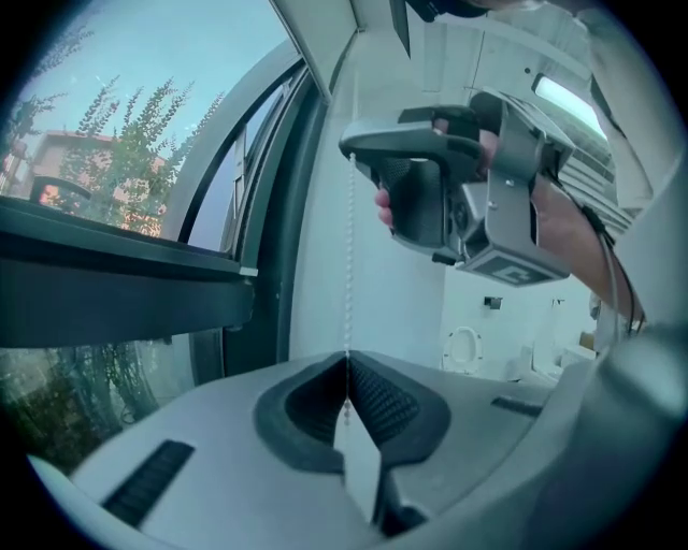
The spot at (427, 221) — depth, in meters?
0.125

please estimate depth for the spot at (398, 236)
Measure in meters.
0.137

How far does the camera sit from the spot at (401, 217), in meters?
0.134

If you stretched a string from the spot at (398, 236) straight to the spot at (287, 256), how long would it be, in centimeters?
17.1

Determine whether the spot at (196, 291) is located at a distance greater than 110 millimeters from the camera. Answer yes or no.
Yes

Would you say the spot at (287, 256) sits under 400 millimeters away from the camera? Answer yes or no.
Yes

